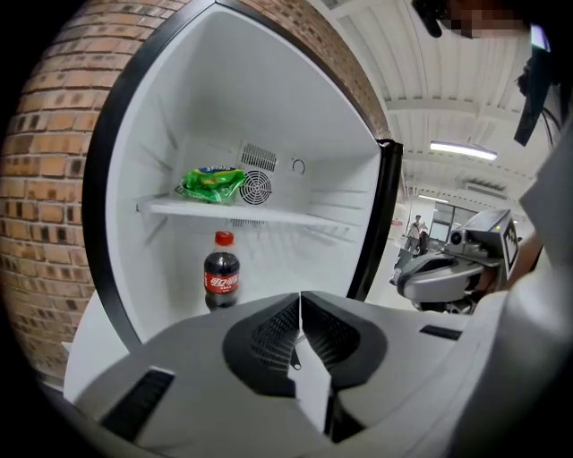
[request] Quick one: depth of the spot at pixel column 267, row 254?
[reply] 37.9 cm
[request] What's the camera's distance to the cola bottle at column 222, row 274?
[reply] 18.7 cm
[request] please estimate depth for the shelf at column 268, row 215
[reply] 16.7 cm
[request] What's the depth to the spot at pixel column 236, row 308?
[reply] 7.2 cm
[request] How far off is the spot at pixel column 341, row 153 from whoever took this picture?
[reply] 31.5 cm
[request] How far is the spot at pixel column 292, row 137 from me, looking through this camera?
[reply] 28.6 cm
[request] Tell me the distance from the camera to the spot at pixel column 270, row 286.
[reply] 39.8 cm
